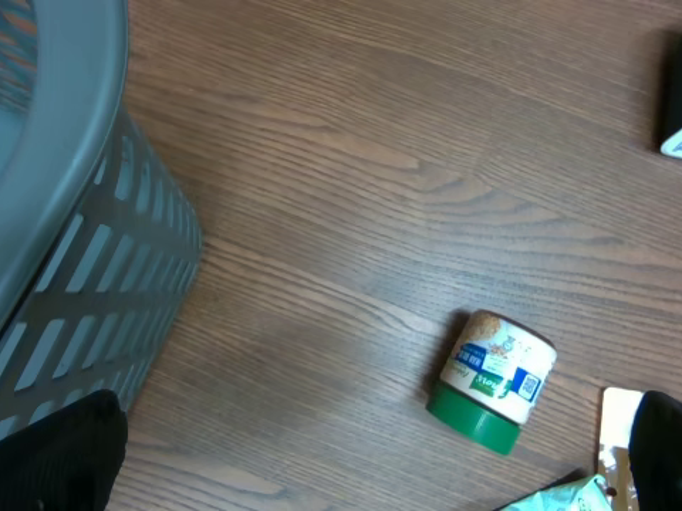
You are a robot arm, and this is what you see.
**How far into the scene is point [118, 467], counting from the camera? Roughly is fine.**
9 cm

**If I'm looking through this camera, how far away is point [354, 488]? Roughly is fine.**
36 cm

**Point [108, 303] is less than 12 cm from camera, true? Reply YES or NO.**
NO

